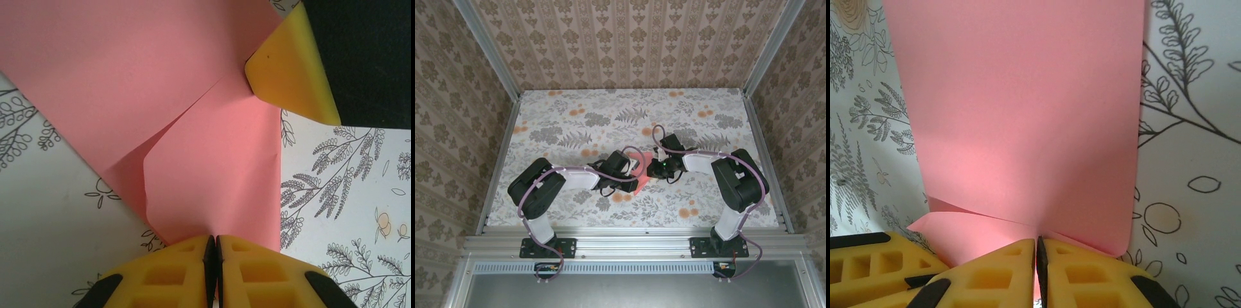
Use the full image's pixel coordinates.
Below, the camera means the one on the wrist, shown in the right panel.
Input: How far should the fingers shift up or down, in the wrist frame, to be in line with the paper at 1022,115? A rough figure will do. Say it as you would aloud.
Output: five centimetres up
